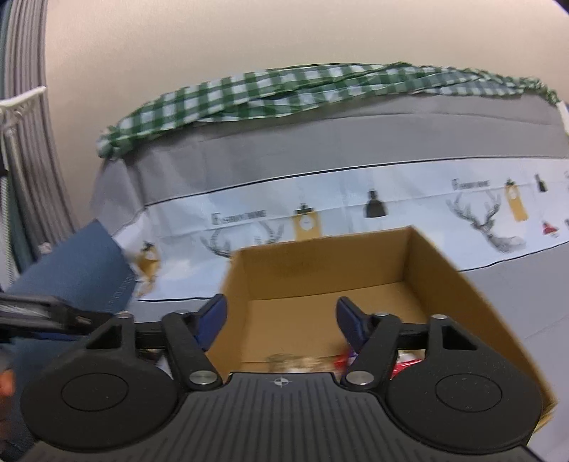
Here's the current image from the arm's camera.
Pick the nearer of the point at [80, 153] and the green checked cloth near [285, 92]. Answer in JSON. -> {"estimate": "green checked cloth near [285, 92]"}
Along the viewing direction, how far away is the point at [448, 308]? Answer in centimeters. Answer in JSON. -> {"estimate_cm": 28.1}
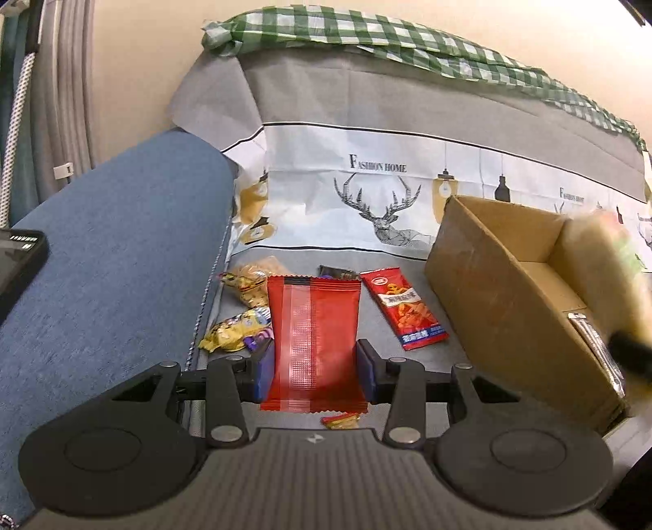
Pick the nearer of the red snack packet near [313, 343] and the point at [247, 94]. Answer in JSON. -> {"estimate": "red snack packet near [313, 343]"}
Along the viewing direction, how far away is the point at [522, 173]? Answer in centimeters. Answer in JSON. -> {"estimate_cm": 60.4}
